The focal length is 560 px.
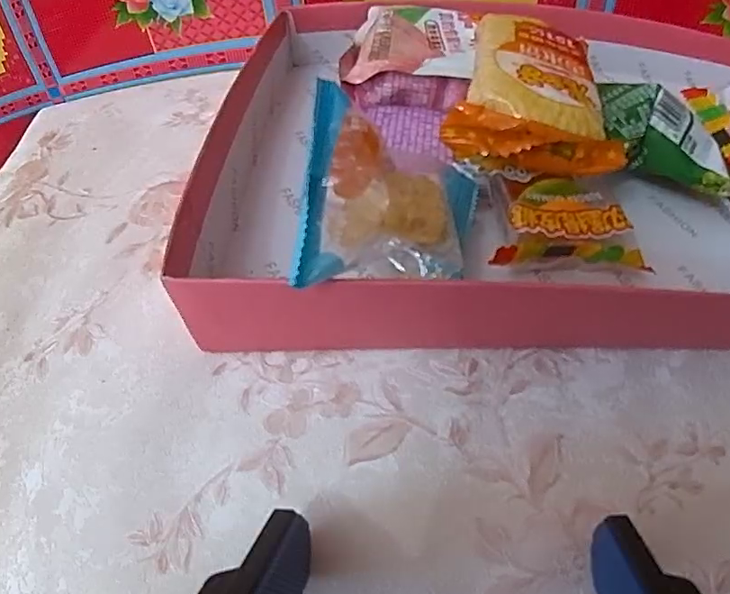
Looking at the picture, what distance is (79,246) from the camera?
0.19 m

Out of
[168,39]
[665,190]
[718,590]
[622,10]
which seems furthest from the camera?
[168,39]

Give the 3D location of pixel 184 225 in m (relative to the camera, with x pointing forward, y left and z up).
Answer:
(0.148, 0.051, 0.021)

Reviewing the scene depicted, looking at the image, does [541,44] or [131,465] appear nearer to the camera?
[131,465]

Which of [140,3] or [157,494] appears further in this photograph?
[140,3]

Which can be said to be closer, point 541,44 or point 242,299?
point 242,299

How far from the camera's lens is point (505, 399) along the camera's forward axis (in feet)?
0.45

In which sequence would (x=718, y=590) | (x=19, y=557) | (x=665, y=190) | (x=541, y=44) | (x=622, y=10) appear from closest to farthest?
(x=718, y=590) → (x=19, y=557) → (x=541, y=44) → (x=665, y=190) → (x=622, y=10)

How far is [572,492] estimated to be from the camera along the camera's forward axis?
0.12 m

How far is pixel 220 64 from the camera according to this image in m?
0.27

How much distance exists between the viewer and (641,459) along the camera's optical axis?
0.12m

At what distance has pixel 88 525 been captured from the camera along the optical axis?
12.6cm

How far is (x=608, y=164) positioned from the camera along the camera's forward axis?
14.3 cm

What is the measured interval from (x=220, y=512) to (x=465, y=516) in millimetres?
60

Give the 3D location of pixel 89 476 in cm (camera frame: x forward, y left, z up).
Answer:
(13.4, 7.9, -4.6)

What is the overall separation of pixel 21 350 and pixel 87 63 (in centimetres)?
18.2

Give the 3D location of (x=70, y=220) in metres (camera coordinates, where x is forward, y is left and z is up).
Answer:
(0.203, 0.122, 0.035)

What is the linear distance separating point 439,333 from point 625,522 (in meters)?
0.07

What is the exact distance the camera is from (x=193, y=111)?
241mm

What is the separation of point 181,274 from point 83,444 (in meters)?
0.06

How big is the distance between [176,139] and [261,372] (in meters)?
0.13

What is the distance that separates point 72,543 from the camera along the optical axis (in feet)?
0.40
